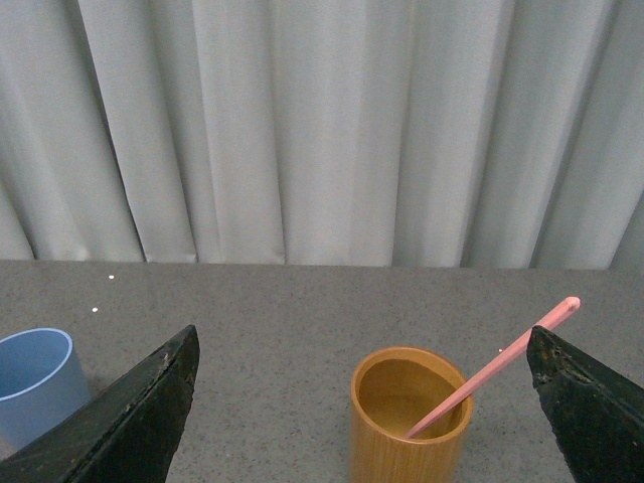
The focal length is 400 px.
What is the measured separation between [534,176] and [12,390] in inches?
26.27

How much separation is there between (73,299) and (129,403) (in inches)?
22.84

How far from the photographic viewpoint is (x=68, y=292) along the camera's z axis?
57.0 cm

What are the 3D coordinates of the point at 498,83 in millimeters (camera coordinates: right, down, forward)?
(231, -215, 521)

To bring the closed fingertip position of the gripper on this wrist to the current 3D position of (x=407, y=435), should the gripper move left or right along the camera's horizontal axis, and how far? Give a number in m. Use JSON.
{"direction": "right", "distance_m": 0.056}

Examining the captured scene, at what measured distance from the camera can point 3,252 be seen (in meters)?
0.639

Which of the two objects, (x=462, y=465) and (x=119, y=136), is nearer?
(x=462, y=465)

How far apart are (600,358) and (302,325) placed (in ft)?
1.172

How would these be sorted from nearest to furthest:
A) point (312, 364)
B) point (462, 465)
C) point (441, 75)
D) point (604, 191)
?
point (462, 465)
point (312, 364)
point (441, 75)
point (604, 191)

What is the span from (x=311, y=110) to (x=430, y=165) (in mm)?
190

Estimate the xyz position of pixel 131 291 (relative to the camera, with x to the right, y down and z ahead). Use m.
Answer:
(-0.275, 0.064, 0.572)

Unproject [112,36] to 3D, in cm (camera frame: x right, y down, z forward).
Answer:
(-24.3, -24.3, 45.8)

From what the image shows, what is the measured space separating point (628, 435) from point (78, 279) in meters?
0.671

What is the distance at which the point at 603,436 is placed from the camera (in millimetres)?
76

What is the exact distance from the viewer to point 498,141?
58.3cm

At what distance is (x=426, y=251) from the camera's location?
0.649m

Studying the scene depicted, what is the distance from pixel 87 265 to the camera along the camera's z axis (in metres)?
0.625

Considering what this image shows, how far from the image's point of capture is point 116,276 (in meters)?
0.602

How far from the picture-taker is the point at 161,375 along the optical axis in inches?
3.14

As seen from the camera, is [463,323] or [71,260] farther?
[71,260]

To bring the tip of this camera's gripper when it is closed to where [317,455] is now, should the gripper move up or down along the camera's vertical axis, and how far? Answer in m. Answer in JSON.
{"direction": "down", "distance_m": 0.169}

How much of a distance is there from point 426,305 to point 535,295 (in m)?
0.165

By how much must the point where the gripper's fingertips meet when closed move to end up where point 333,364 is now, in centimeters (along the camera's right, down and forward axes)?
(0.5, 11.3, 35.8)

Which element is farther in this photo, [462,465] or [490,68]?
[490,68]

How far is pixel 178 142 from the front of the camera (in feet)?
1.842

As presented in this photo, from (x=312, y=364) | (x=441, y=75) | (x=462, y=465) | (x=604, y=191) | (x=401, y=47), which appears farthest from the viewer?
(x=604, y=191)

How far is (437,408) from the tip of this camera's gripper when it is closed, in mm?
218
